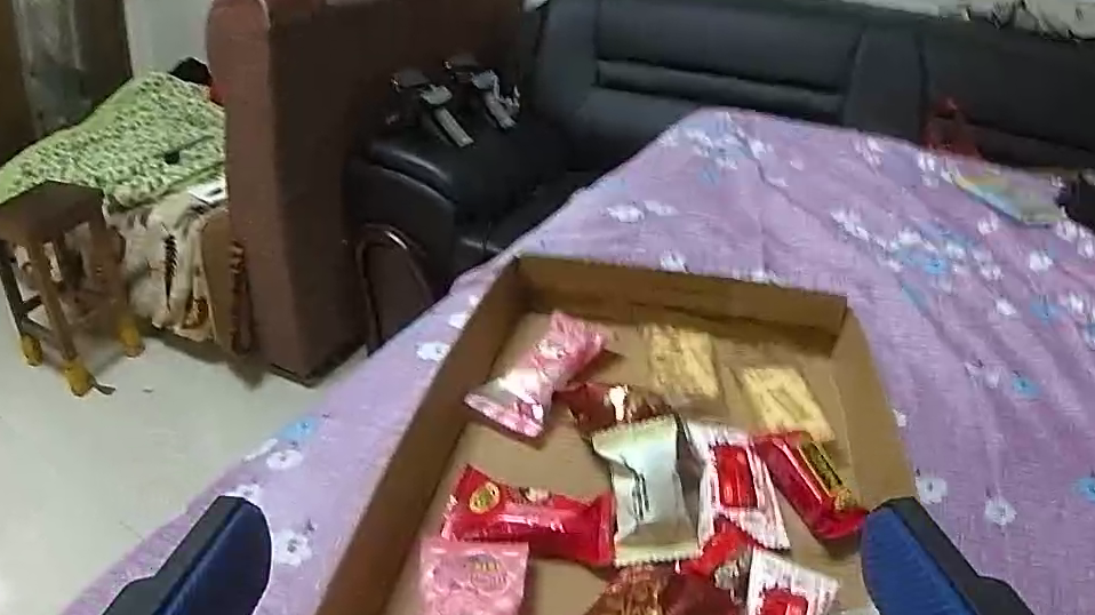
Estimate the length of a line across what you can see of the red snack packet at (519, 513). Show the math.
Physical size ≈ 6.8 cm
Edge pixels: (448, 500), (613, 531)
Size in the image = √((613 − 448)² + (531 − 500)²) = 168 px
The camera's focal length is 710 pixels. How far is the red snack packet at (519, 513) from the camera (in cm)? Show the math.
Distance from the camera = focal length × physical size / size in the image = 710 × 6.8 / 168 = 28.7 cm
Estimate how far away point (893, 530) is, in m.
0.10
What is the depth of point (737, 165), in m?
0.70
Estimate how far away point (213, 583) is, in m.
0.08
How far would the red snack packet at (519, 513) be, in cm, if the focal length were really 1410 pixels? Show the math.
Distance from the camera = focal length × physical size / size in the image = 1410 × 6.8 / 168 = 57.1 cm
